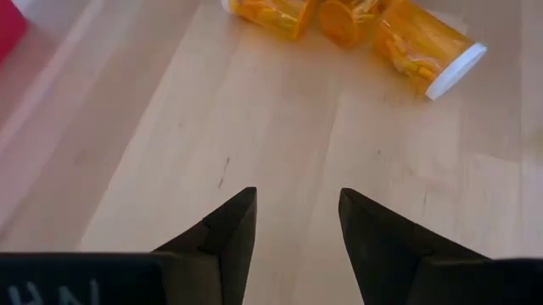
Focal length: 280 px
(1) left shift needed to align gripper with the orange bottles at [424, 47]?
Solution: No
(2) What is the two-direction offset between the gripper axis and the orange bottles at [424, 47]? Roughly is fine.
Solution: 10 cm to the right; 6 cm up
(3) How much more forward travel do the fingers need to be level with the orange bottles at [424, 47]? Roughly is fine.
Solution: 12 cm
